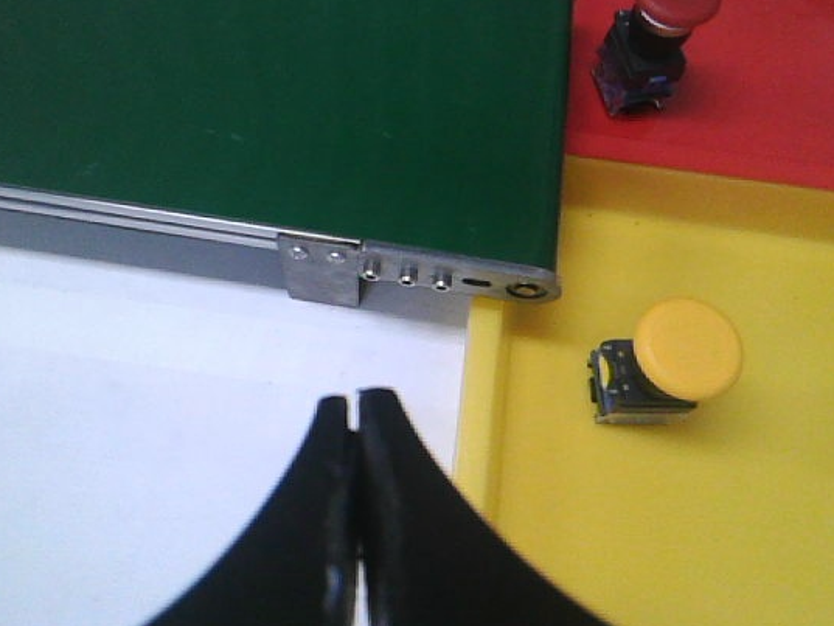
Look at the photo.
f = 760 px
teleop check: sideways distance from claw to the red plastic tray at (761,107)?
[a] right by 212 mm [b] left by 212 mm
a
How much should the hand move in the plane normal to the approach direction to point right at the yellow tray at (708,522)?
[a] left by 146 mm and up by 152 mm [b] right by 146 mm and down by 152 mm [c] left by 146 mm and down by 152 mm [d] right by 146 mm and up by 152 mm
b
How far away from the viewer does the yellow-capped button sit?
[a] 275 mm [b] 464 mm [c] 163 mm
a
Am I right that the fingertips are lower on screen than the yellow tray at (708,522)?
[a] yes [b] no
b
